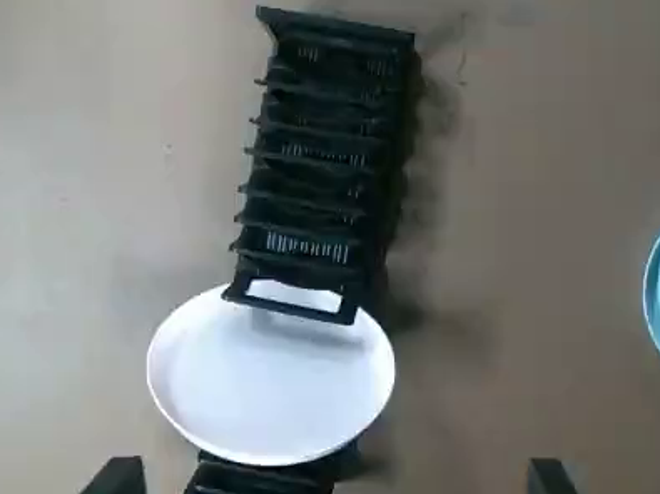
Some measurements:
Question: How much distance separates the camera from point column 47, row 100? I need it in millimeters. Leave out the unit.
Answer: 582

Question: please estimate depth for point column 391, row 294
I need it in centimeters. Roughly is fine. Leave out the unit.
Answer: 57

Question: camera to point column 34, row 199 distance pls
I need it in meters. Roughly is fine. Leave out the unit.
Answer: 0.60

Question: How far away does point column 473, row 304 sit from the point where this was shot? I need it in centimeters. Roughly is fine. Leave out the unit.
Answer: 56

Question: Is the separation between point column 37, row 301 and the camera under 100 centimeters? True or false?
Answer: true

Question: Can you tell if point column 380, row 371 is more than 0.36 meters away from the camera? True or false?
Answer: true

